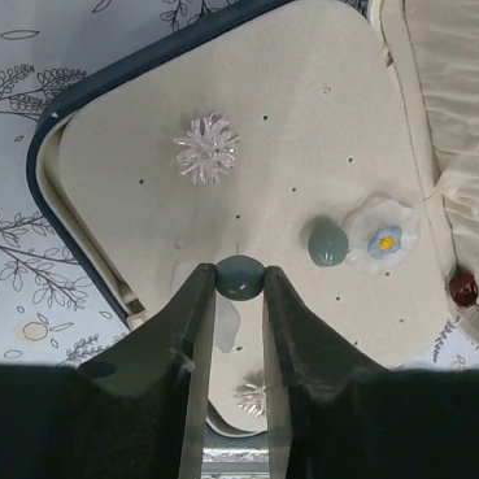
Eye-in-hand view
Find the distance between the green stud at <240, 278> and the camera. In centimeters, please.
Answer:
13.8 centimeters
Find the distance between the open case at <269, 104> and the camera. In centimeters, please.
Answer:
14.8 centimeters
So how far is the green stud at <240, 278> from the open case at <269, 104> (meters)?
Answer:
0.051 meters
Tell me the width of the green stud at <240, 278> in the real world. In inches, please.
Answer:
0.5 inches
